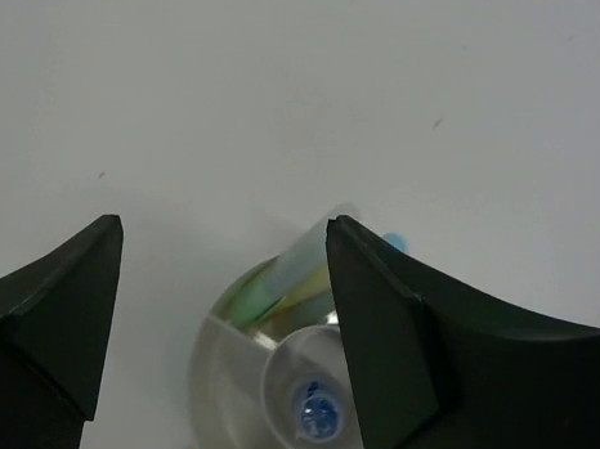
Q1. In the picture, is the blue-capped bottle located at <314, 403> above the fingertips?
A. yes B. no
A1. B.

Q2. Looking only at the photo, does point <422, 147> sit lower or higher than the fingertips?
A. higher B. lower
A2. A.

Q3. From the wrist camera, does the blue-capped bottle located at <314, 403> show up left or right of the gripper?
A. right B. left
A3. A.

